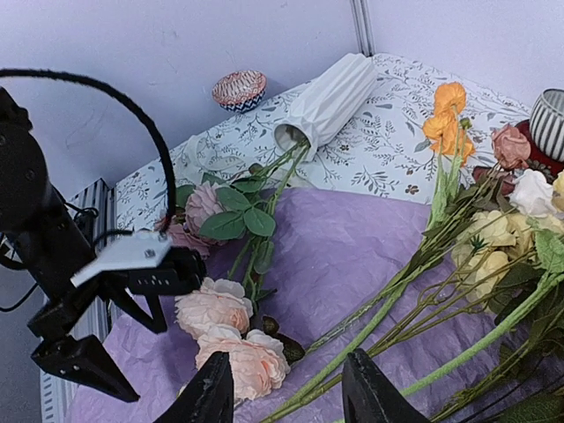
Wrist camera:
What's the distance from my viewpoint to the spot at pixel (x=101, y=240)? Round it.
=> Close to 17 in.
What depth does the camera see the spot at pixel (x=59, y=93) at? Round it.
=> It's 18 in away.
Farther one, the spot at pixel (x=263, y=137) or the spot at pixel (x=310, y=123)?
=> The more distant is the spot at pixel (x=263, y=137).
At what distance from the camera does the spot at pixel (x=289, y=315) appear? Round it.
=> It's about 11 in away.
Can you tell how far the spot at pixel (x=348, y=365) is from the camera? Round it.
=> That's 3 in.
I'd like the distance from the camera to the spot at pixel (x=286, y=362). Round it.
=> About 9 in.
